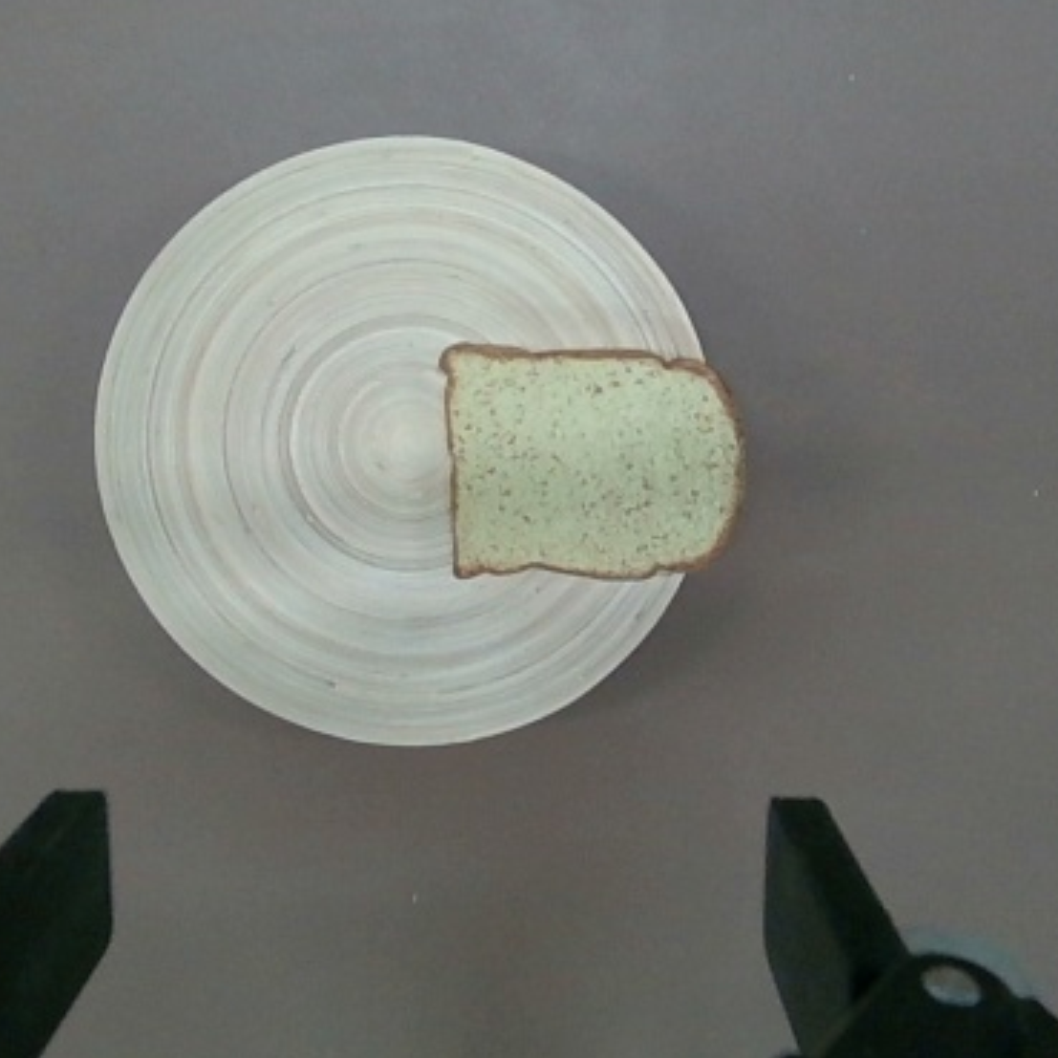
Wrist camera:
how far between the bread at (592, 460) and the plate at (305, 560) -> 0.16 meters
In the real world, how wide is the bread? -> 0.14 meters
